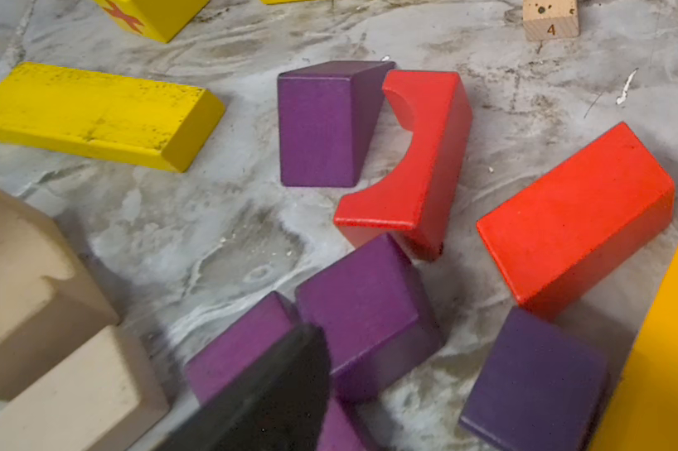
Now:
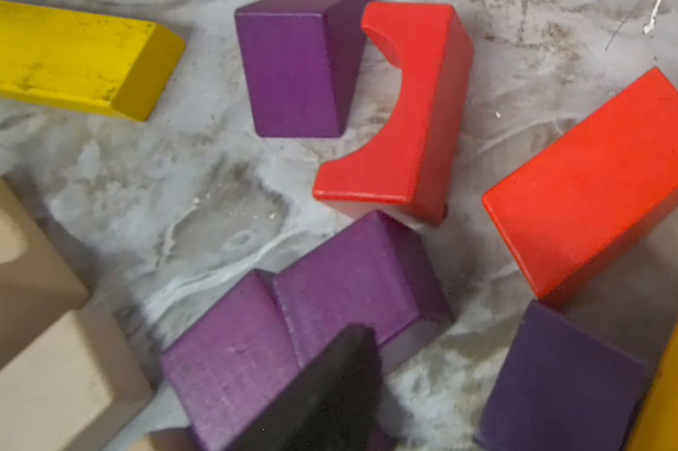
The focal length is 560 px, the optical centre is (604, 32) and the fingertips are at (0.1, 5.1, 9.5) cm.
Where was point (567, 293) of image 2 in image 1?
[544, 306]
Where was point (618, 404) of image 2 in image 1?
[585, 393]
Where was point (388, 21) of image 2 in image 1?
[404, 84]
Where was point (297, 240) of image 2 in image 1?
[310, 272]
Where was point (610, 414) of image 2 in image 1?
[576, 398]
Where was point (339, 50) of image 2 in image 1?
[360, 111]
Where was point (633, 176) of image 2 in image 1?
[601, 206]
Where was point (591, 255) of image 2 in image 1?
[564, 269]
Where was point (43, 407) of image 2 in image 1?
[77, 408]
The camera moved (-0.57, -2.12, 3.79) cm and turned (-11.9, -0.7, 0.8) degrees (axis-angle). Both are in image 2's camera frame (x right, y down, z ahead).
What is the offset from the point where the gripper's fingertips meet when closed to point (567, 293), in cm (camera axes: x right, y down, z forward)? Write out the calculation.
In image 1: (544, 306)
Lens distortion: small
Corrected for the turn = (544, 306) rotated by (11.9, 0.7, -0.8) degrees = (558, 174)
Shift in y = 174 - 293 = -119 px
Pixels from centre = 174 - 32 = 142 px
Depth = (focal length × move down - pixels from centre × move ahead) / shift = (560 × (-2.12) - 142 × 3.79) / (-119) = (-1187.2 - 538.18) / (-119) = -1725.38 / (-119) = 14.5 cm
Right of the camera ≈ -1.0 cm
Down from the camera ≈ 6.3 cm
From the fingertips = (right, down, depth) - fingertips = (-1.0, 6.3, 14.5) - (0.1, 5.1, 9.5) = (-1.1, 1.2, 5.0) cm
Between the fingers? no
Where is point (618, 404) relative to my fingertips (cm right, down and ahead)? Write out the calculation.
In image 1: (585, 393)
Lens distortion: small
Corrected for the turn = (585, 393) rotated by (11.9, 0.7, -0.8) degrees = (597, 246)
Shift in y = 246 - 404 = -158 px
Pixels from centre = 246 - 32 = 214 px
Depth = (focal length × move down - pixels from centre × move ahead) / shift = (560 × (-2.12) - 214 × 3.79) / (-158) = (-1187.2 - 811.06) / (-158) = -1998.26 / (-158) = 12.6 cm
Right of the camera ≈ 0.3 cm
Down from the camera ≈ 7.8 cm
From the fingertips = (right, down, depth) - fingertips = (0.3, 7.8, 12.6) - (0.1, 5.1, 9.5) = (0.2, 2.7, 3.1) cm
Between the fingers? no
